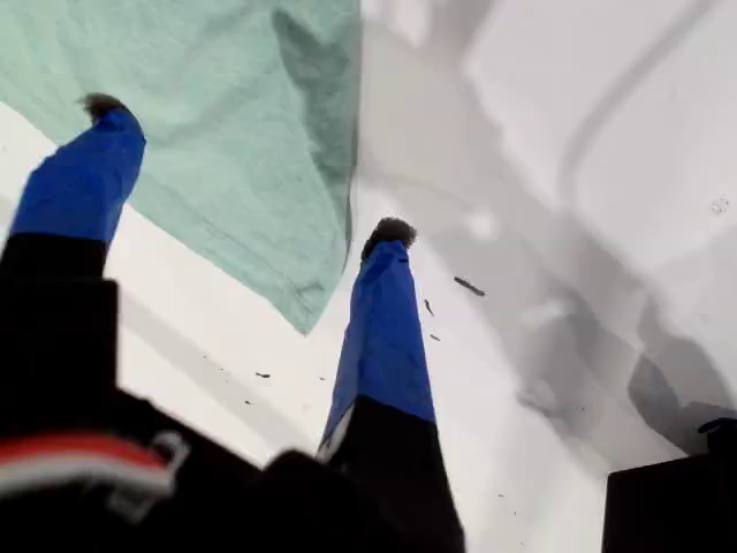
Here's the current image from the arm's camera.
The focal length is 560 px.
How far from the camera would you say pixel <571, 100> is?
Looks like 6.8 inches.
